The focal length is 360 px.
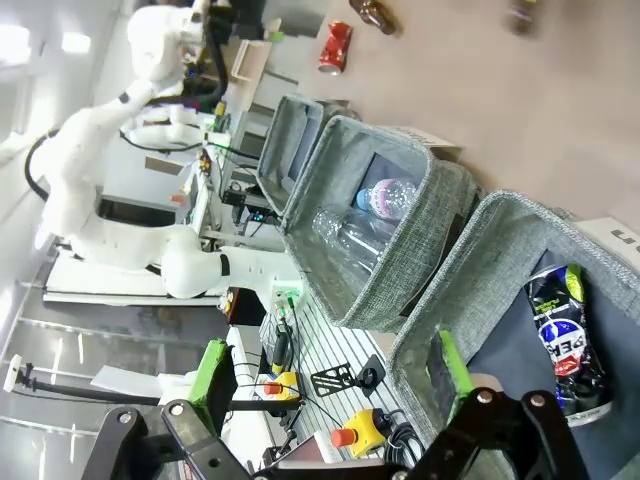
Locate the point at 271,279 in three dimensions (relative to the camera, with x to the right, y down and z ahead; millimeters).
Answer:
(-137, 92, 1001)

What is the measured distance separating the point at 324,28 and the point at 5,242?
398.4 centimetres

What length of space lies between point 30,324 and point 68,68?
2962 millimetres

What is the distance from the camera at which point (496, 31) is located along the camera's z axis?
37.7cm

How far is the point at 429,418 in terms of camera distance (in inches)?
12.17

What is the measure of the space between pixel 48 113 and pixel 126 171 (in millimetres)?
1812

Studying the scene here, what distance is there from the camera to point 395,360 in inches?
14.04

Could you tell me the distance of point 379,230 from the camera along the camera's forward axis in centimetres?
53.9

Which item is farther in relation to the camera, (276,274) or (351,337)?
(276,274)

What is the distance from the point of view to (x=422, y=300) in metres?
0.33

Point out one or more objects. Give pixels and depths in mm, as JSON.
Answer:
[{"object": "Can basket wall", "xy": [470, 260], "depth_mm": 322}]

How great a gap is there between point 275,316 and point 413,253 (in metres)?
0.78

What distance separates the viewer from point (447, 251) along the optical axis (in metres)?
0.38

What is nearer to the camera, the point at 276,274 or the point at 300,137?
the point at 300,137

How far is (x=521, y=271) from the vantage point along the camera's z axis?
31.9 centimetres

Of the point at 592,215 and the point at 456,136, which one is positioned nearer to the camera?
the point at 592,215

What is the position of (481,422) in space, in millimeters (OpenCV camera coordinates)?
(51, 56, 98)

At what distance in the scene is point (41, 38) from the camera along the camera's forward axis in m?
2.44
